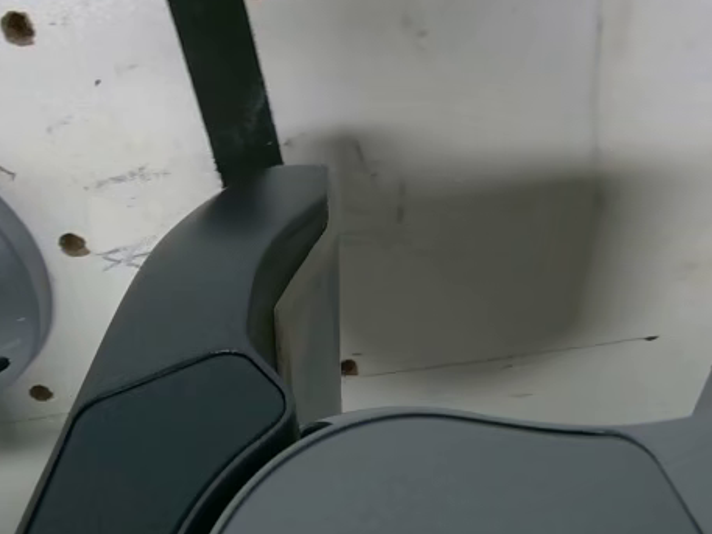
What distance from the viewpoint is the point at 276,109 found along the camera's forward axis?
0.560ft

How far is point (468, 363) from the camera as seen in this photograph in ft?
0.752

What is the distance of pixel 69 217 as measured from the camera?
18.5cm

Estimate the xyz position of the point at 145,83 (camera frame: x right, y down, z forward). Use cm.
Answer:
(-5.9, -5.1, 16.4)

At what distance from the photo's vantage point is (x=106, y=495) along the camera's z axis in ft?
0.201

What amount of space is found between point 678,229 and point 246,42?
0.148 meters

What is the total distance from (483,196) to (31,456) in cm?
20.6

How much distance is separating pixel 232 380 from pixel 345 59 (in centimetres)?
11.7

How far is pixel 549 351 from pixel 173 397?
0.183m

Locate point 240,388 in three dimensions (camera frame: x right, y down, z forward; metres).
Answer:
(-0.013, 0.014, 0.070)

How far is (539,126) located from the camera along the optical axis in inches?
7.08

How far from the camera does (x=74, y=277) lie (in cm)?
19.7

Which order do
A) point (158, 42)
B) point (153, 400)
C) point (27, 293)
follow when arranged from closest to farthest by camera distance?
point (153, 400)
point (158, 42)
point (27, 293)

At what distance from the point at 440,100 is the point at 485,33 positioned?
0.021 metres

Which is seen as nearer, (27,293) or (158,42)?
(158,42)

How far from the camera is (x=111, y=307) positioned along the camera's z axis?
0.671 ft

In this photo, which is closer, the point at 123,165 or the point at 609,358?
the point at 123,165

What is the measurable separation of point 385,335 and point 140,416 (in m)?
0.155

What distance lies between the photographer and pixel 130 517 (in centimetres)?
6.0

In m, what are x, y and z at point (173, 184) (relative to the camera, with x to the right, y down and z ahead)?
(-0.056, -0.025, 0.181)

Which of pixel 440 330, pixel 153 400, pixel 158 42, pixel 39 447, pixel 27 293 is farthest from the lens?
pixel 39 447

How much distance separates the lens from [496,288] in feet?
0.692

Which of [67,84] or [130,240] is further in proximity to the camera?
[130,240]
